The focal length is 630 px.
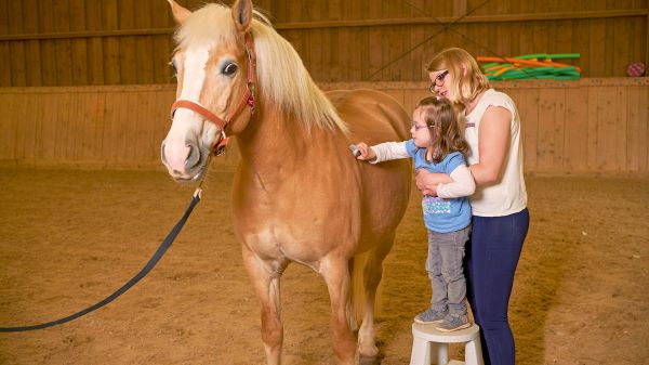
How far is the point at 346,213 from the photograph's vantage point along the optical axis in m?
2.35

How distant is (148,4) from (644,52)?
28.3ft

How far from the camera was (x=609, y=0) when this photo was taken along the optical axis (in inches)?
395

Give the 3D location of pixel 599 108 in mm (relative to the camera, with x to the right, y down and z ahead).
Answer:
(3669, -980, 8430)

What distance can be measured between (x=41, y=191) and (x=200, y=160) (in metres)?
6.75

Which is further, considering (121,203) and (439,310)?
(121,203)

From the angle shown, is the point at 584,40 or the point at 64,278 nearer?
the point at 64,278

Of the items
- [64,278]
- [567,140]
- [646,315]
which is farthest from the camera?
[567,140]

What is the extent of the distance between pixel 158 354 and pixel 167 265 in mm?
1594

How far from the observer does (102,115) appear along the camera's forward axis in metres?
10.0

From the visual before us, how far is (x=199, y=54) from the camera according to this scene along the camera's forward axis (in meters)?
1.91

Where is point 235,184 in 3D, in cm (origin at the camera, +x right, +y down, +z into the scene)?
(-35, 1, 245)

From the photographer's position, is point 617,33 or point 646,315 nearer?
point 646,315

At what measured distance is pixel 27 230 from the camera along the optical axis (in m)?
5.78

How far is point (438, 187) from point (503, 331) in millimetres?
606

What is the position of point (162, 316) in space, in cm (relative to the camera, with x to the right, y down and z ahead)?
(-93, 77, 363)

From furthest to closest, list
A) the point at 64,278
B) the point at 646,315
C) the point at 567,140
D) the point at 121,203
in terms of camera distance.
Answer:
1. the point at 567,140
2. the point at 121,203
3. the point at 64,278
4. the point at 646,315

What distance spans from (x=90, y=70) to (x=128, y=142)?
3245 mm

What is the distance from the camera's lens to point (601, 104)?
8.42 metres

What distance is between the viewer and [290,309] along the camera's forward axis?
12.3ft

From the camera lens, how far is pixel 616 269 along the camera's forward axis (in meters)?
4.38

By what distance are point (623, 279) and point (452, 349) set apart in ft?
5.48

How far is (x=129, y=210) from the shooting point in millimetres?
6609
